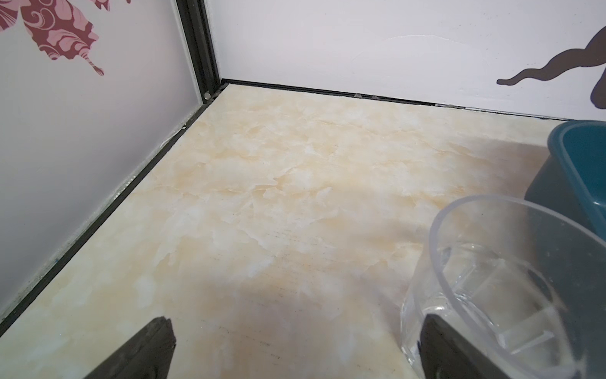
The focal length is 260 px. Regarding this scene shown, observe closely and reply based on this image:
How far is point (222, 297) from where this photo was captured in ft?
0.634

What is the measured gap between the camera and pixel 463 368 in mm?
74

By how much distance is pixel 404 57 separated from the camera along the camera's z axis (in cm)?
38.9

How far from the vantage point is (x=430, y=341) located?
0.298ft

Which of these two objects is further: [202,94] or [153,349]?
[202,94]

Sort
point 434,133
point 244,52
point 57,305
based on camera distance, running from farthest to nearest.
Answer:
point 244,52 → point 434,133 → point 57,305

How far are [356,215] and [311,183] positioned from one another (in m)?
0.057

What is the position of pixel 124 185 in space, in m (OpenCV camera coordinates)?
(-0.226, -0.005, 0.316)

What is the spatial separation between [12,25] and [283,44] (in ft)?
1.010

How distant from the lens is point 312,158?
306mm

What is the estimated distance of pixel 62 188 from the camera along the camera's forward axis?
0.255 metres

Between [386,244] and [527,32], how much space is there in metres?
0.337

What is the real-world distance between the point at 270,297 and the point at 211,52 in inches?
15.58

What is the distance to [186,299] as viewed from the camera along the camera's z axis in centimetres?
19.1

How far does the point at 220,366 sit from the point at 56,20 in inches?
12.45

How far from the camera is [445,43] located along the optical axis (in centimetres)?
36.7

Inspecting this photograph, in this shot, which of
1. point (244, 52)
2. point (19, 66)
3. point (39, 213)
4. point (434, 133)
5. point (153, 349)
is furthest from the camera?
point (244, 52)

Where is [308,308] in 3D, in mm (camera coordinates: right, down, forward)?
(3, 82, 191)

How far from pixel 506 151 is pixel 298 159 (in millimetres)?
255

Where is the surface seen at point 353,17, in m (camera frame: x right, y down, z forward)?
(0.071, -0.229, 0.368)

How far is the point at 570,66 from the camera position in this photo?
356 mm

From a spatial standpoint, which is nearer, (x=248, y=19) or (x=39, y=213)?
(x=39, y=213)

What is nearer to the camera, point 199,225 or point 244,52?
point 199,225
